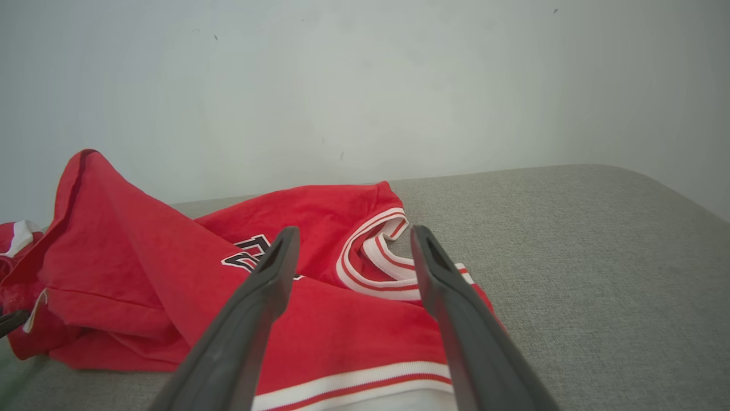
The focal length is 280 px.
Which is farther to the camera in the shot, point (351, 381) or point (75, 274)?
point (75, 274)

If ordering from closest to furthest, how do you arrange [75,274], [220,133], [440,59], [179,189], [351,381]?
1. [351,381]
2. [75,274]
3. [440,59]
4. [220,133]
5. [179,189]

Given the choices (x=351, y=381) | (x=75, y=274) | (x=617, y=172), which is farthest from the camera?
(x=617, y=172)

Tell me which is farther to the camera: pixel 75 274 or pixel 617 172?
pixel 617 172

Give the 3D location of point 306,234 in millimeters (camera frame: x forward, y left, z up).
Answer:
(250, 51, -26)

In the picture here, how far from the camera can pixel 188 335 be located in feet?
0.54

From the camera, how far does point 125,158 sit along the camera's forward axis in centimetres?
59.7

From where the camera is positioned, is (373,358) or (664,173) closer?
(373,358)

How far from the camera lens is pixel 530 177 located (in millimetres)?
357

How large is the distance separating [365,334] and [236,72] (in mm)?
505

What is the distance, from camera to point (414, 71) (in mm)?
459

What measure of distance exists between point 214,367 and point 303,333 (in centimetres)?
11.1

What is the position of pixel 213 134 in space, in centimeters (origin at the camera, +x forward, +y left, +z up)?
(54.9, 29.9, 13.9)

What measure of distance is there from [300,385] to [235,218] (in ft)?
0.53

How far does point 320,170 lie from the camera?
564mm

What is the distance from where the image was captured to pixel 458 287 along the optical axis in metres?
0.08

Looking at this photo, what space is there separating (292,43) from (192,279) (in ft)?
1.39

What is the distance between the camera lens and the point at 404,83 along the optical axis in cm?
47.0

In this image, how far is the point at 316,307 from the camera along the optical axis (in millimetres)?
174

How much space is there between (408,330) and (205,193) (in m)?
0.60

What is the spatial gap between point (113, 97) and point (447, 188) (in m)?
0.66

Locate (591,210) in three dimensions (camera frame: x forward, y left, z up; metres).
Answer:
(0.277, -0.229, -0.006)

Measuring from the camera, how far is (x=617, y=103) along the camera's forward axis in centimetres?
44.3
